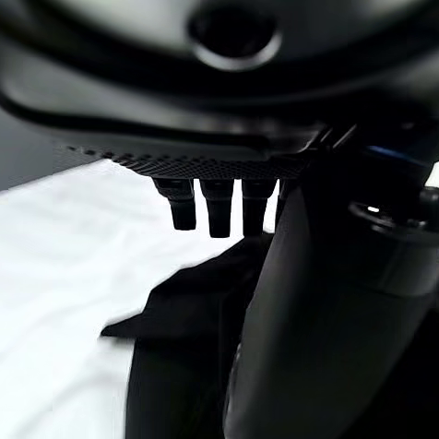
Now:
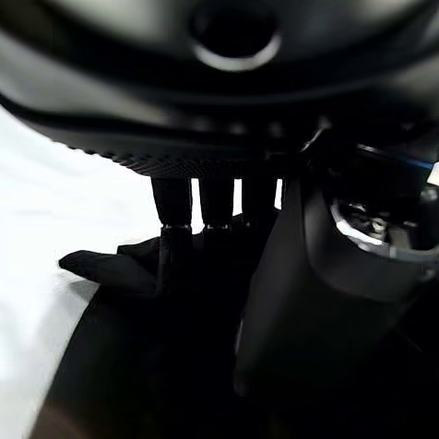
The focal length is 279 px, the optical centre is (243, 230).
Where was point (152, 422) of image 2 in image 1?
out of view
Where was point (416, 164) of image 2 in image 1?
on the gripper
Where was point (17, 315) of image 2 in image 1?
[77, 419]
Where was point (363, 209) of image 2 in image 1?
on the gripper
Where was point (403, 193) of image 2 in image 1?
on the gripper
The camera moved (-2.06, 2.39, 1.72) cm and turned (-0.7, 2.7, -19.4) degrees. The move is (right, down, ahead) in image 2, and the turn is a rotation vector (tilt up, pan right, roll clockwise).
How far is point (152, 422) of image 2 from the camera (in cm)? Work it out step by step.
Match in image 1: out of view, so can't triangulate
Estimated depth ≈ 9.4 cm
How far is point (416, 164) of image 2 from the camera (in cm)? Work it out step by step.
Match in image 1: it moves with the camera, so can't triangulate
Estimated depth ≈ 6.3 cm
